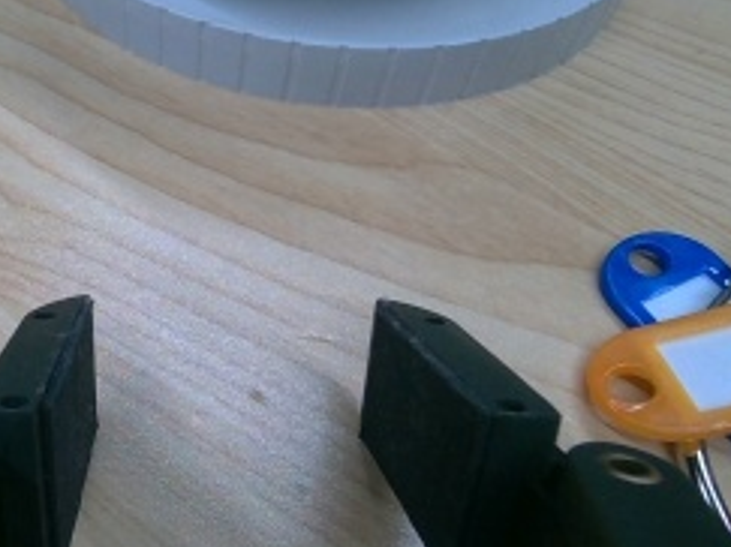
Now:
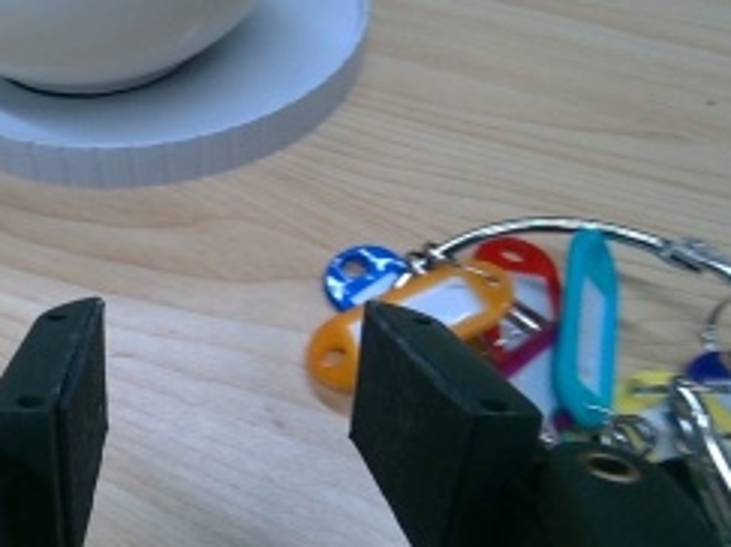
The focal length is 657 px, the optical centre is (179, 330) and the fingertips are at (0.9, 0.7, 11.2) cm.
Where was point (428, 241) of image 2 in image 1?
out of view
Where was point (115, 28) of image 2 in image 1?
out of view
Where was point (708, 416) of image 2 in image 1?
out of view
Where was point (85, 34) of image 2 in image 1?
out of view
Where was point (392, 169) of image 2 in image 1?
[680, 130]
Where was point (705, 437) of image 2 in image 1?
out of view
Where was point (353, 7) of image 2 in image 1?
out of view
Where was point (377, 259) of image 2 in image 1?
[678, 255]
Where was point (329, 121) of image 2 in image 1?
[588, 53]
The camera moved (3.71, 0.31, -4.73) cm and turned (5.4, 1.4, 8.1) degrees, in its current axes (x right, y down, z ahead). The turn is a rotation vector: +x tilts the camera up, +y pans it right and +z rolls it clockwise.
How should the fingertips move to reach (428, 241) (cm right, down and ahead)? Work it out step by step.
Same point in image 1: out of view, so can't triangulate
Depth by eye ≈ 16.5 cm
Right of the camera = (x - centre x) · depth / focal length = (428 - 179) · 16.5 / 657 = 6.3 cm
Down from the camera = (y - centre y) · depth / focal length = (241 - 330) · 16.5 / 657 = -2.2 cm
Offset = (right, down, depth) - fingertips = (6.3, -2.2, 16.5) - (0.9, 0.7, 11.2) = (5.4, -2.9, 5.3) cm
Between the fingers? no
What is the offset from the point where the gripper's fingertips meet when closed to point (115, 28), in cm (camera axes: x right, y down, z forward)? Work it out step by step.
Same point in image 1: out of view, so can't triangulate
Depth by eye ≈ 16.3 cm
Right of the camera = (x - centre x) · depth / focal length = (115 - 179) · 16.3 / 657 = -1.6 cm
Down from the camera = (y - centre y) · depth / focal length = (28 - 330) · 16.3 / 657 = -7.5 cm
Offset = (right, down, depth) - fingertips = (-1.6, -7.5, 16.3) - (0.9, 0.7, 11.2) = (-2.5, -8.2, 5.1) cm
Between the fingers? no
